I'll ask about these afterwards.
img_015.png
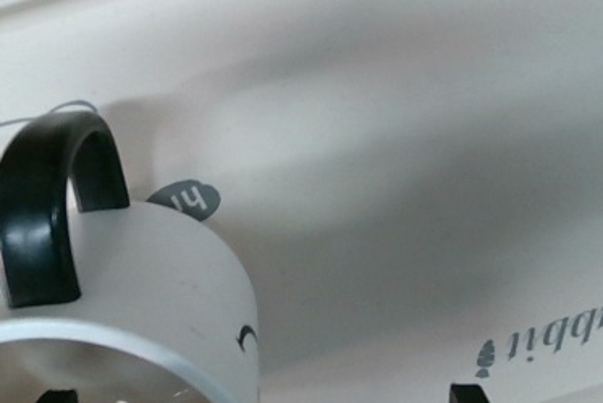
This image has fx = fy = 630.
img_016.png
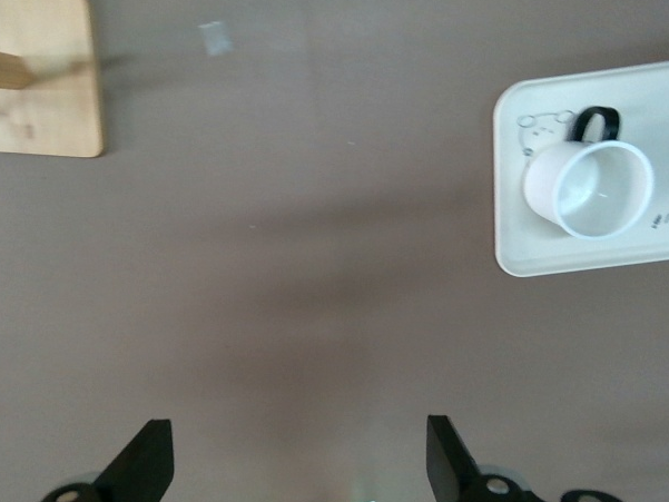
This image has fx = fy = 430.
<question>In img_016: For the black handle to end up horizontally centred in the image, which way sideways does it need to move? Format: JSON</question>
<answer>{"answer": "left"}</answer>
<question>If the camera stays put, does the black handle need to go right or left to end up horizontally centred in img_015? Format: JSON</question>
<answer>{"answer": "right"}</answer>
